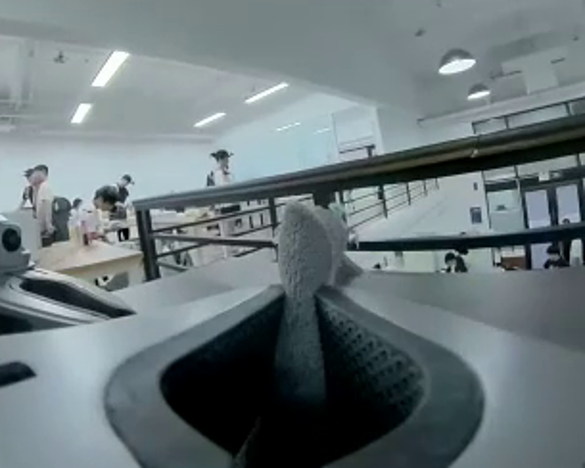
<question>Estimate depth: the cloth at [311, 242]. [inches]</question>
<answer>4.5</answer>
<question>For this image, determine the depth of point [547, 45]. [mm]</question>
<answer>3539</answer>
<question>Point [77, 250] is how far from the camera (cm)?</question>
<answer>153.6</answer>
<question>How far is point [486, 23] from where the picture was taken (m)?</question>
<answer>3.385</answer>
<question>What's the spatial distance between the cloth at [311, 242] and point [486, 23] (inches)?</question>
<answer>223.6</answer>
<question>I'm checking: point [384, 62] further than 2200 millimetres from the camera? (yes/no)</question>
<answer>Yes</answer>
